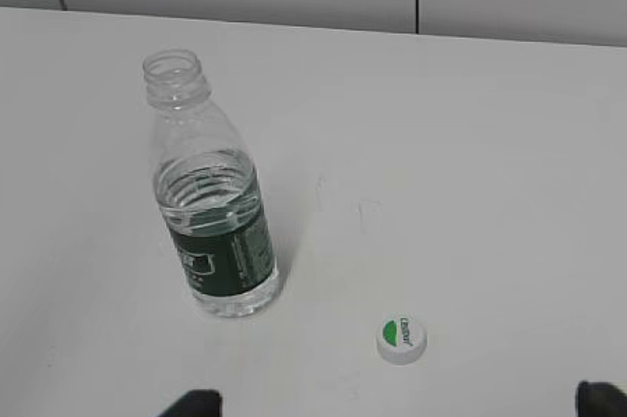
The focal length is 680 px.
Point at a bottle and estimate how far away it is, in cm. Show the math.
Position in the image: (204, 180)
Endpoints: (156, 199), (253, 167)
Span in the image = sqrt((253 - 156)^2 + (199 - 167)^2) = 102 px
Actual span ≈ 5.6 cm
Distance = focal length * actual span / span in the image = 680 * 5.6 / 102 = 37.3 cm
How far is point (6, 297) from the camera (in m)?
0.467
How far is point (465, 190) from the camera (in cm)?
53.7
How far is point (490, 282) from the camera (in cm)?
47.3
